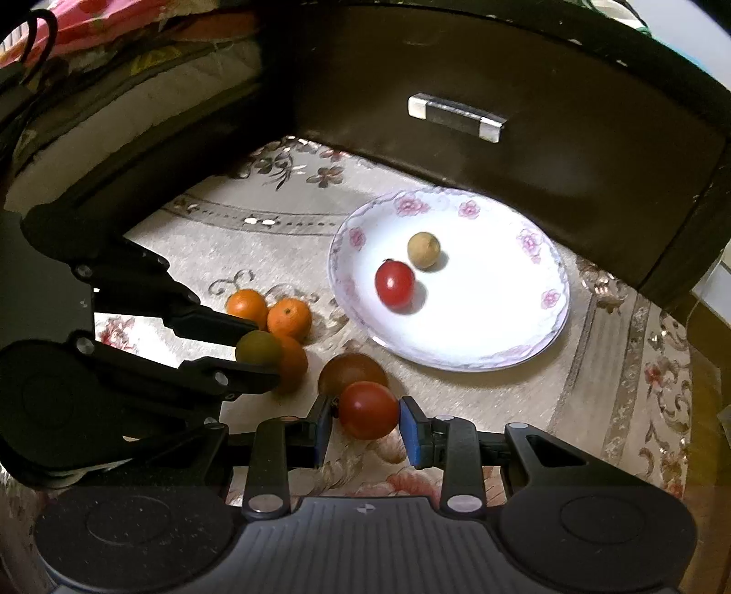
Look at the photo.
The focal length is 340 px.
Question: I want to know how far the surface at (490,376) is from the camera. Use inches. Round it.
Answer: 8 inches

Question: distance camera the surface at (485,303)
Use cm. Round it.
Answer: 24 centimetres

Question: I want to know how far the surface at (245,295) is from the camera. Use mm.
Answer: 219 millimetres

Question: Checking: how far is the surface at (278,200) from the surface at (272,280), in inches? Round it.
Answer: 4 inches

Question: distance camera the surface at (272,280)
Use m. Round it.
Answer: 0.27 metres

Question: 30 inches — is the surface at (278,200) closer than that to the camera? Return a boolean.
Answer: True

